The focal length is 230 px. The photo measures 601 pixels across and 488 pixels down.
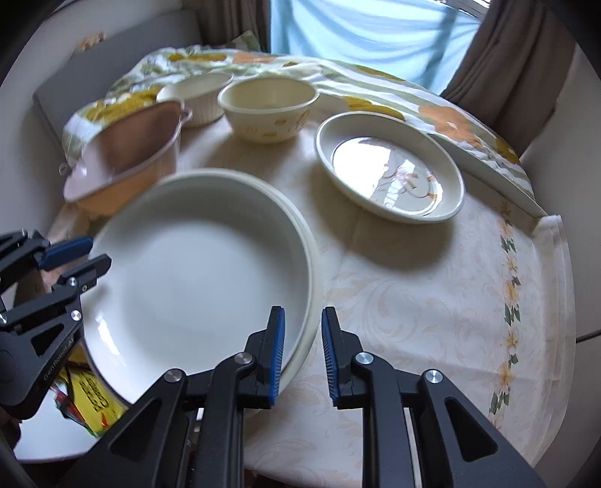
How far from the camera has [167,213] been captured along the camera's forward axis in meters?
0.169

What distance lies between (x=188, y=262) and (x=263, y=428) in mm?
133

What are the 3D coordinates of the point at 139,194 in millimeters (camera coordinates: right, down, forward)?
(-139, -52, 157)

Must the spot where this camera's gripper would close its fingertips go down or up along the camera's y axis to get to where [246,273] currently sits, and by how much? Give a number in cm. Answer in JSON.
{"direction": "up", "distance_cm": 2.3}

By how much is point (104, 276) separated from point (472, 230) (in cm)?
36.2

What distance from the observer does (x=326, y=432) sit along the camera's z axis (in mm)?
119

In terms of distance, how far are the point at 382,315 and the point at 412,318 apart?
0.027 m

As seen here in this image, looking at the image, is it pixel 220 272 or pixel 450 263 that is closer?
pixel 220 272

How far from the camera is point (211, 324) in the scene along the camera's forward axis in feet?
0.484

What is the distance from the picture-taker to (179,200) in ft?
0.555

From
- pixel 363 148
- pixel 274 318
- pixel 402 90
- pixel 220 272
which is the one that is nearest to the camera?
pixel 274 318

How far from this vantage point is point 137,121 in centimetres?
19.5

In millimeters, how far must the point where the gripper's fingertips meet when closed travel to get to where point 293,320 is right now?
8

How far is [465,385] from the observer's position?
13.2 cm

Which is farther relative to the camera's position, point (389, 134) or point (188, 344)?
point (389, 134)

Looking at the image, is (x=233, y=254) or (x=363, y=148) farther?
(x=363, y=148)

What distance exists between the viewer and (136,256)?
15.5 centimetres

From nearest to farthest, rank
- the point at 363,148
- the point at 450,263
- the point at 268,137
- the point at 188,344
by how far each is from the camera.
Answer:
1. the point at 188,344
2. the point at 450,263
3. the point at 268,137
4. the point at 363,148

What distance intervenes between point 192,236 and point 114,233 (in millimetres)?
73

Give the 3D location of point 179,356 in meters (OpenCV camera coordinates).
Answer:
(-0.085, 0.070, 0.133)

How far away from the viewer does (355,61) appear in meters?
0.955

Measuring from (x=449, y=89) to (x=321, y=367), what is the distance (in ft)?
4.478

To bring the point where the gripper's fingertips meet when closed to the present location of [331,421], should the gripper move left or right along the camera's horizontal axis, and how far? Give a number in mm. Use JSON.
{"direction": "right", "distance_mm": 19}

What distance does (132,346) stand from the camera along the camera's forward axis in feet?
0.401

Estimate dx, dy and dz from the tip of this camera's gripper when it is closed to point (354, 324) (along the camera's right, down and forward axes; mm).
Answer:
(36, 13, 26)

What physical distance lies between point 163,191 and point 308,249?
0.130 m

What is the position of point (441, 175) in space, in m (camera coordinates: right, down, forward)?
(0.166, -0.094, 0.223)
